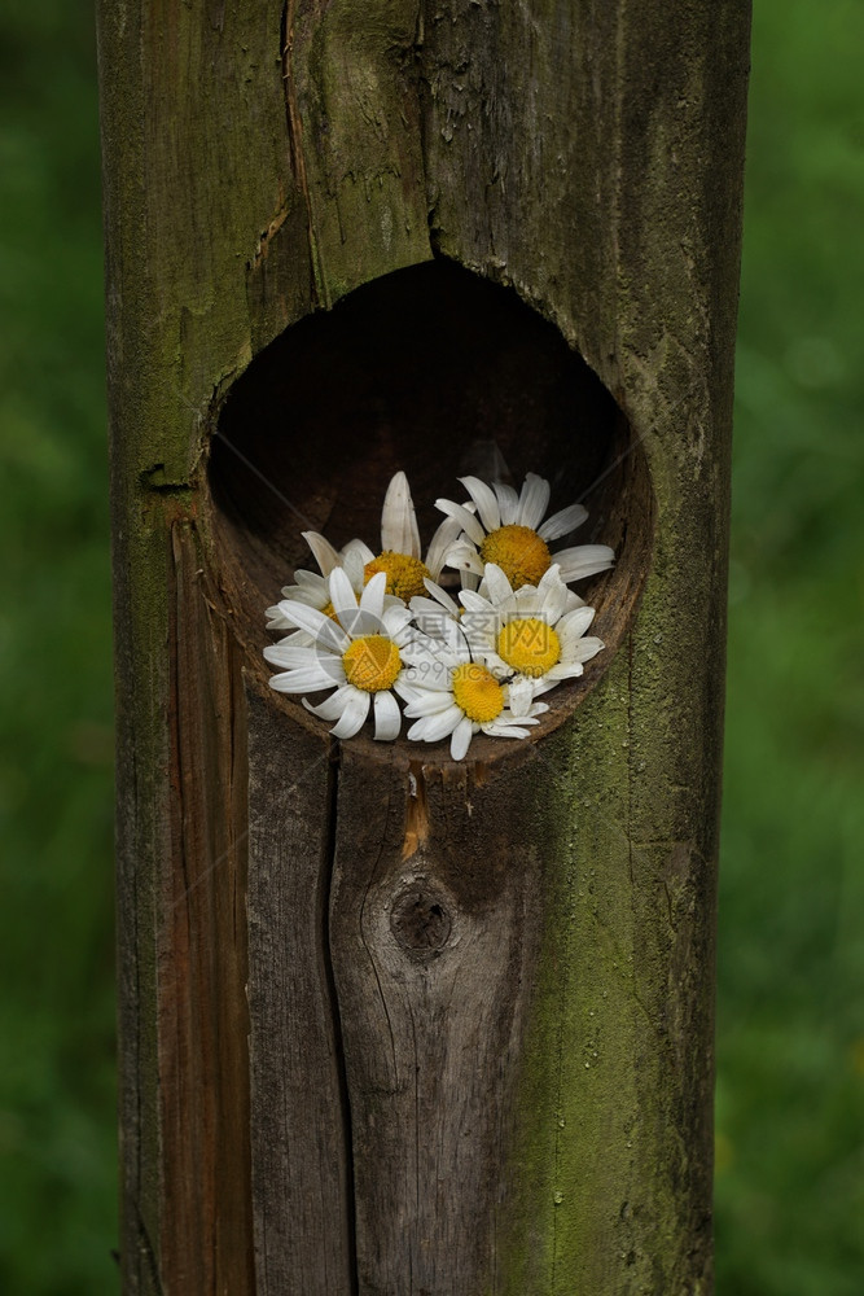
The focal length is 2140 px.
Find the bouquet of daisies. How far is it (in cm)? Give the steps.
Position in the image: (435, 629)
Opposite edges: (272, 678), (612, 561)
Apparent size = √((612 − 272)² + (678 − 561)²) = 360 px
Real size ≈ 8.4 cm
Depth = focal length × real size ÷ apparent size = 2140 × 8.4 ÷ 360 = 49.9 cm
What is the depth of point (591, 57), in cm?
44.2
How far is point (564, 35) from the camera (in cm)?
44.2
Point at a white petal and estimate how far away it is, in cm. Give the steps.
Position in the image: (399, 519)
Opposite edges: (395, 473), (402, 552)
Apparent size = √((402 − 395)² + (552 − 473)²) = 79 px
Real size ≈ 1.9 cm
Depth = focal length × real size ÷ apparent size = 2140 × 1.9 ÷ 79 = 51.5 cm
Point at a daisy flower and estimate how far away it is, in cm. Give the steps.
Position in the image: (518, 534)
Opposite edges: (435, 506), (613, 559)
Apparent size = √((613 − 435)² + (559 − 506)²) = 186 px
Real size ≈ 4.5 cm
Depth = focal length × real size ÷ apparent size = 2140 × 4.5 ÷ 186 = 51.8 cm
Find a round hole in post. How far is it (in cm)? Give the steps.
Position in the image: (426, 424)
Opposite edges: (213, 447), (644, 455)
Apparent size = √((644 − 213)² + (455 − 447)²) = 431 px
Real size ≈ 10.6 cm
Depth = focal length × real size ÷ apparent size = 2140 × 10.6 ÷ 431 = 52.6 cm
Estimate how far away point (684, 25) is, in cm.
44.6
